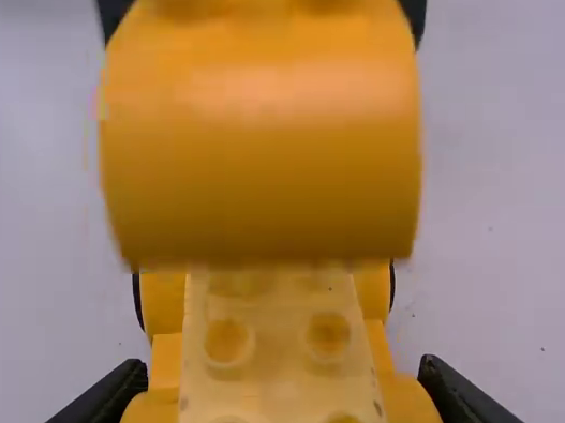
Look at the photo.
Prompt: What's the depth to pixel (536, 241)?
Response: About 5.5 inches

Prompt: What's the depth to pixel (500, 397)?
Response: About 4.2 inches

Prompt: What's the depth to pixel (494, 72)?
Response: About 8.4 inches

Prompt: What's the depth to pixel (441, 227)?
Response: About 5.7 inches

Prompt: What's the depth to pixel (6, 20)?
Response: About 9.6 inches

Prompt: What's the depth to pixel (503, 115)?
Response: About 7.4 inches

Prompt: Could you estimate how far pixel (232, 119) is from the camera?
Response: About 1.9 inches

